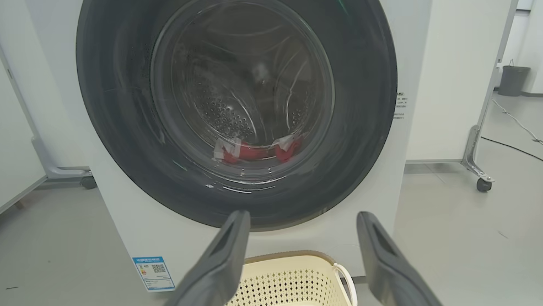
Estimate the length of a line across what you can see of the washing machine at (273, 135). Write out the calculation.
Real span ≈ 57.4 cm
Opposite edges: (79, 135), (408, 135)
Span in pixels = 408 − 79 = 329 px
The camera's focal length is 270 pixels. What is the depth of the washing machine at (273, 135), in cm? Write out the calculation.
Depth = focal length × real span ÷ span in pixels = 270 × 57.4 ÷ 329 = 47.1 cm
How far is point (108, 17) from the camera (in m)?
0.358
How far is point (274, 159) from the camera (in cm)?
55.2
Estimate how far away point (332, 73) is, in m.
0.438
